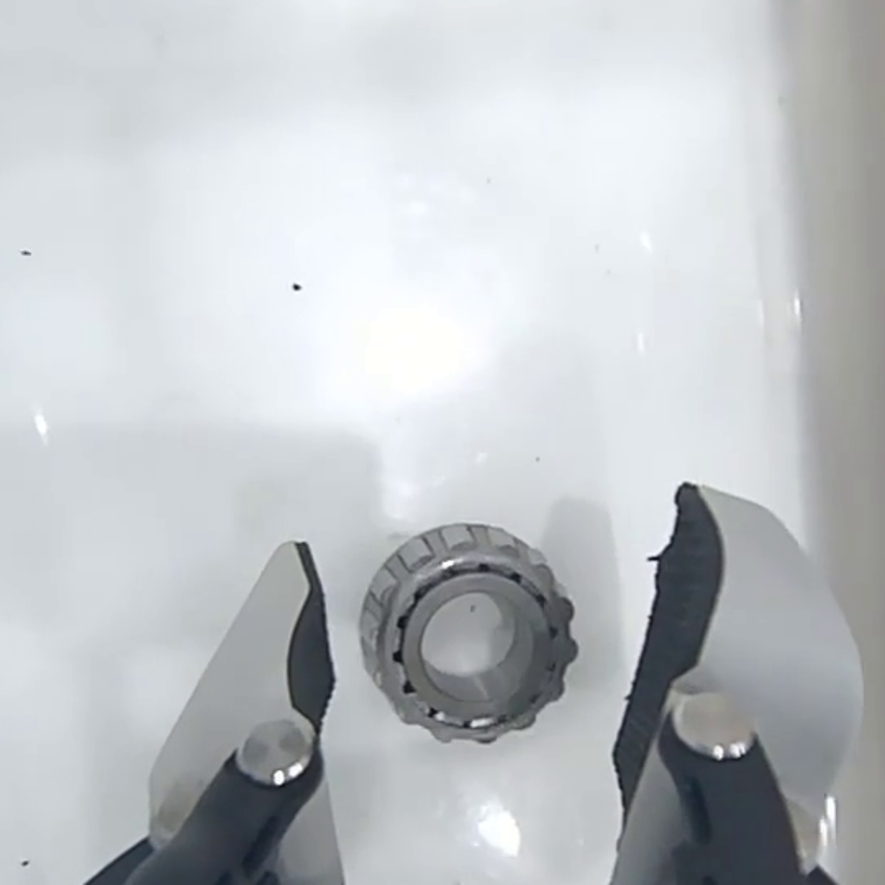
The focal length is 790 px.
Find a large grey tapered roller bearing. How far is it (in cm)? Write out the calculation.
Location: (464, 621)
Opposite edges: (391, 555), (543, 707)
Span in the image = sqrt((543 - 391)**2 + (707 - 555)**2) = 215 px
Actual span ~ 3.9 cm
Distance from the camera = focal length * actual span / span in the image = 790 * 3.9 / 215 = 14.3 cm
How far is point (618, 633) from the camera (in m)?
0.152
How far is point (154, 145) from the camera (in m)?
0.130
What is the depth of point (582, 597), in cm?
15.0
